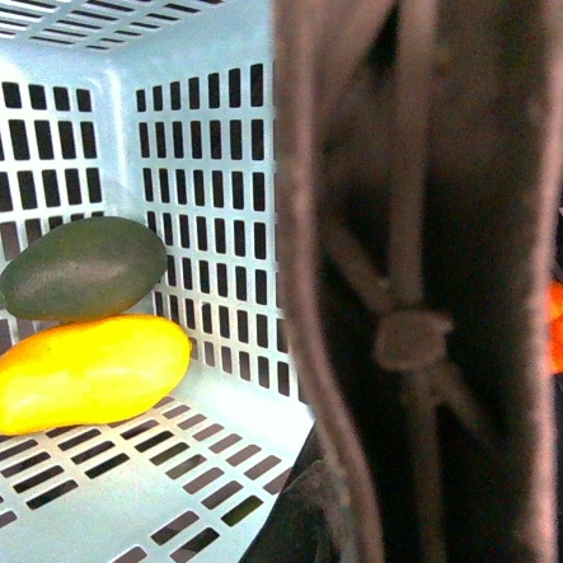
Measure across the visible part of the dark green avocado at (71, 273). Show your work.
True size ≈ 9.6 cm
Endpoints: (0, 291), (165, 250)
Apparent size = sqrt((165 - 0)^2 + (291 - 250)^2) = 170 px
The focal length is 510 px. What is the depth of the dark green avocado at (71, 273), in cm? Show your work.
Distance = focal length * true size / apparent size = 510 * 9.6 / 170 = 28.8 cm
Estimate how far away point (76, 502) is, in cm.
25.6
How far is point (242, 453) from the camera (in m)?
0.301
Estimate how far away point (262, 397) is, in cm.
32.2
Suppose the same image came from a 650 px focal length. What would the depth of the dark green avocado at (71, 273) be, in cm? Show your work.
Distance = focal length * true size / apparent size = 650 * 9.6 / 170 = 36.7 cm
